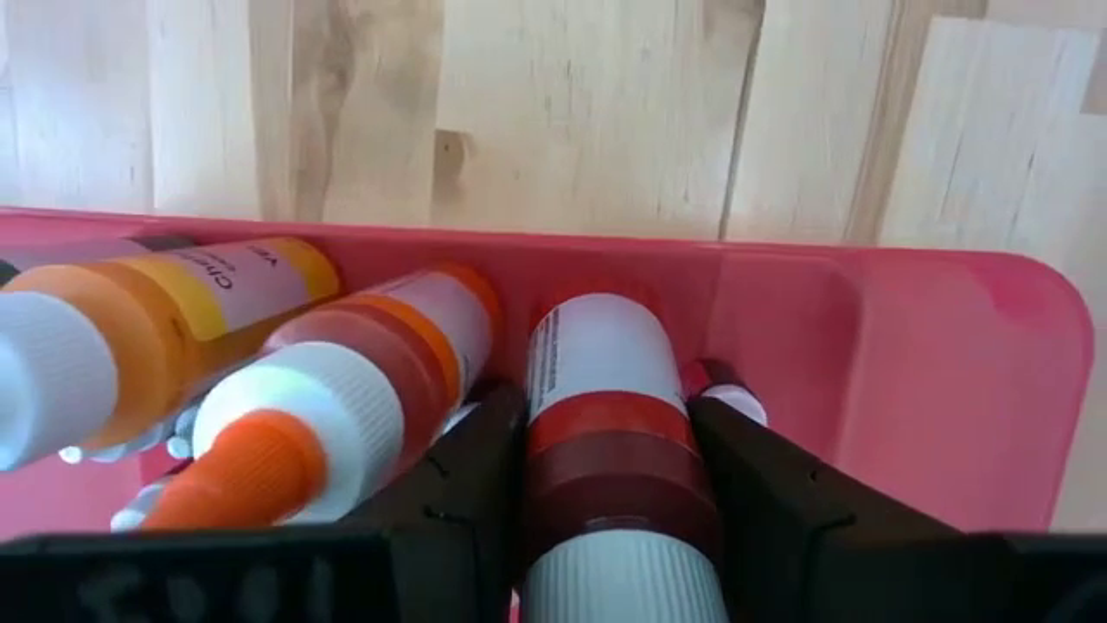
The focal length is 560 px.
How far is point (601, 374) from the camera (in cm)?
9.7
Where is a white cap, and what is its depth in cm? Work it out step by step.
Pixel: (59, 378)
Edges: (58, 300), (58, 449)
Size in the image = 449 − 300 = 149 px
Actual size ≈ 2.4 cm
Depth = focal length × actual size / size in the image = 560 × 2.4 / 149 = 9.0 cm
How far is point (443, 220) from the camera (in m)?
0.169
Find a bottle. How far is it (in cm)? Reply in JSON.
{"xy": [125, 329], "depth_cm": 9.7}
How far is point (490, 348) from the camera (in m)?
0.174
